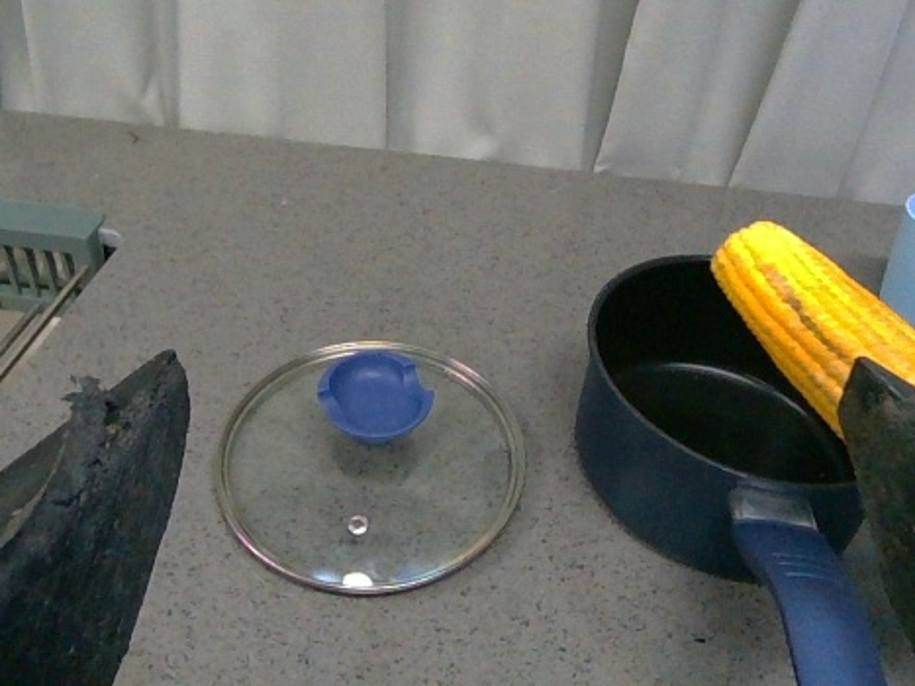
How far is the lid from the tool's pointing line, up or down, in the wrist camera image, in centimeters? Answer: Viewed through the wrist-mounted camera, the lid is displaced vertically from the gripper's boresight by 25.8cm down.
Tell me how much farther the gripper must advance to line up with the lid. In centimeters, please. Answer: Looking down the gripper's axis, the fingertips are behind the lid by 23.1cm.
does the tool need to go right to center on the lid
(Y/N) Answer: N
